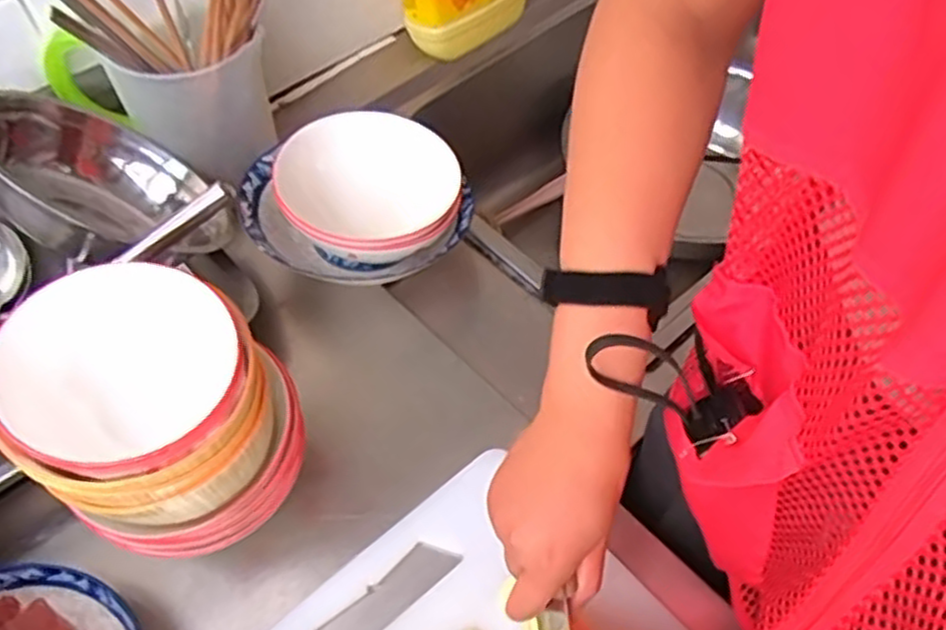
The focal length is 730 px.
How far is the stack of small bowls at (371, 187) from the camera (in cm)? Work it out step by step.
Opposite edges: (238, 198), (473, 198)
Real span ≈ 21.3 cm
Span in the image = 473 - 238 = 235 px
Depth = focal length * real span / span in the image = 730 * 21.3 / 235 = 66.2 cm
